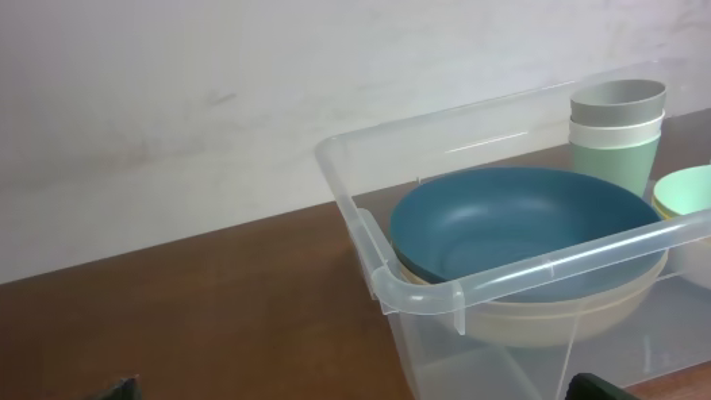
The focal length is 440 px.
How far does the container at pixel (488,384) sit from the gripper fingertips?
1) 88 millimetres
2) 47 millimetres
3) 164 millimetres
4) 307 millimetres
3
Euclidean distance, fingertips → the blue bowl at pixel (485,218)?
1) 350 millimetres
2) 501 millimetres
1
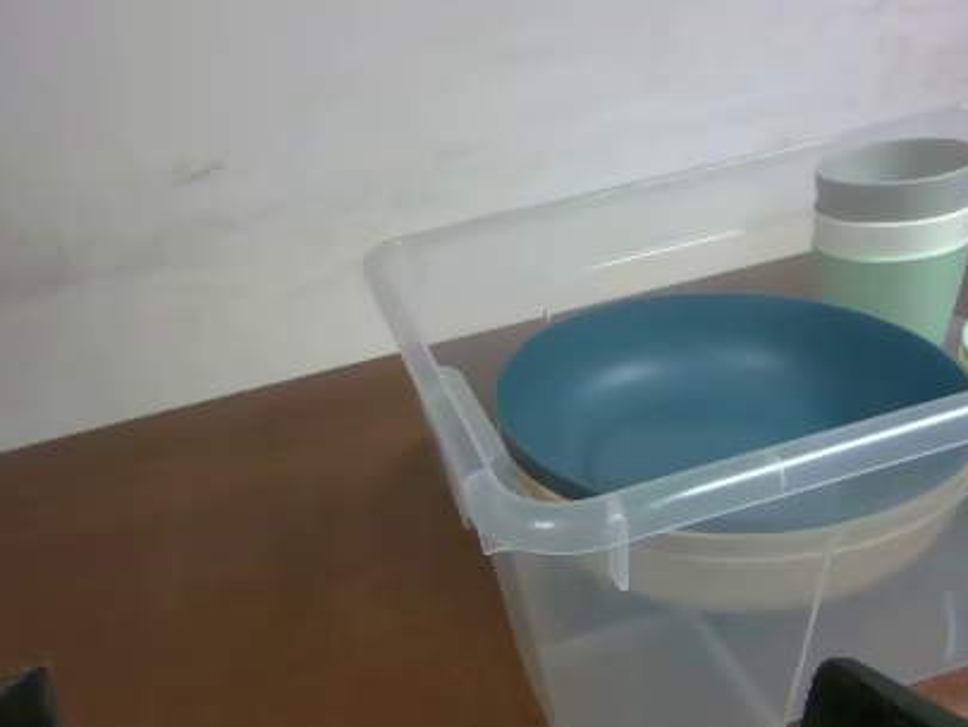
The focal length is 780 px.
How far does the container at pixel (670,677) sit from the gripper fingertips?
1) 76 millimetres
2) 164 millimetres
3) 352 millimetres
4) 755 millimetres
2
Euclidean distance, fingertips → the blue bowl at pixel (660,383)?
1) 1366 millimetres
2) 691 millimetres
3) 177 millimetres
4) 349 millimetres
4
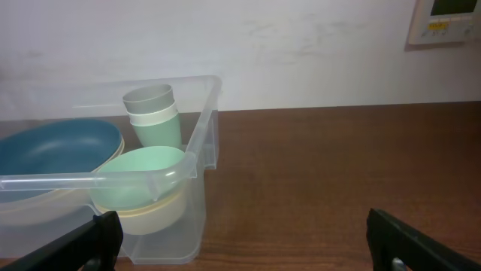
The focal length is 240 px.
How far does the blue bowl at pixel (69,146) sit from the gripper fingertips?
1) 240 millimetres
2) 446 millimetres
3) 129 millimetres
2
